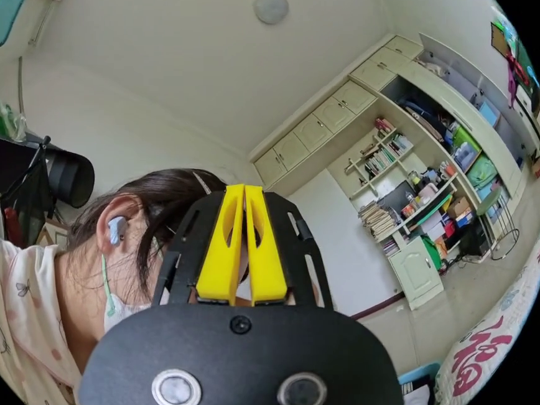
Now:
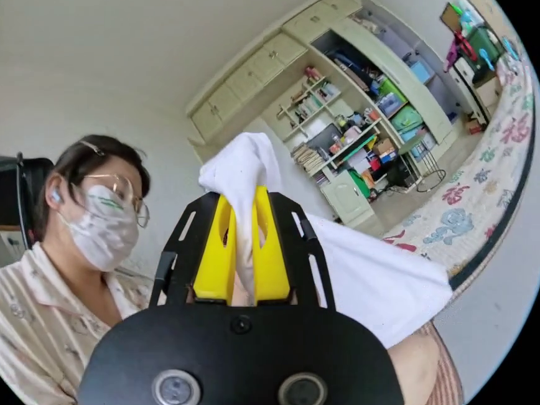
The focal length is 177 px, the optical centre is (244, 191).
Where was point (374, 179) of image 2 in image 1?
[447, 247]
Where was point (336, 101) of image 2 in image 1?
[409, 156]
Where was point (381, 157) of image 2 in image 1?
[457, 220]
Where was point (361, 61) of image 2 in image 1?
[433, 109]
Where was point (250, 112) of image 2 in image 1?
[317, 164]
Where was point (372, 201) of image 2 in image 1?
[442, 274]
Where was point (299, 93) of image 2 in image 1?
[370, 146]
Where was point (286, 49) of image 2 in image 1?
[356, 98]
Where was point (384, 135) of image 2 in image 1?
[460, 193]
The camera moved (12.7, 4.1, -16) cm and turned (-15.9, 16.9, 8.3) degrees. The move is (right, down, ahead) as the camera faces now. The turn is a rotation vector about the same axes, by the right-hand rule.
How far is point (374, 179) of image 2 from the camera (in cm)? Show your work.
In image 1: (447, 247)
Lens distortion: too large to triangulate
Depth by eye ~ 182.3 cm
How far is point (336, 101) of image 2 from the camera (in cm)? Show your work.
In image 1: (409, 156)
Lens distortion: too large to triangulate
Depth by eye ~ 200.8 cm
